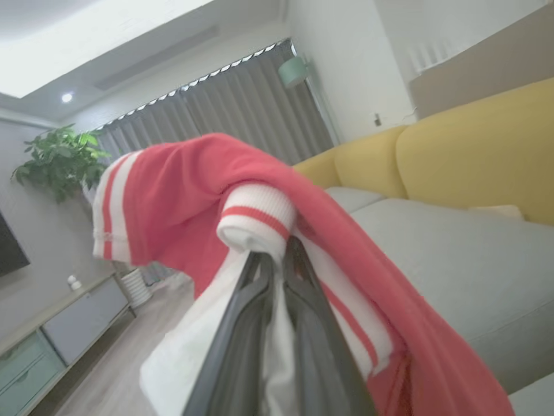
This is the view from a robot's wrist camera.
When you look at this photo, can you tell me which of the two, the surface at (73, 136) or the surface at (551, 260), is positioned farther away from the camera that took it?
Answer: surface at (73, 136)
Which one is less deep in the scene, the surface at (48, 19) or the surface at (516, 96)?
Answer: surface at (516, 96)
Report the depth difference of the surface at (115, 58) with respect to the surface at (22, 69). [m] Just the number.
Answer: 0.42
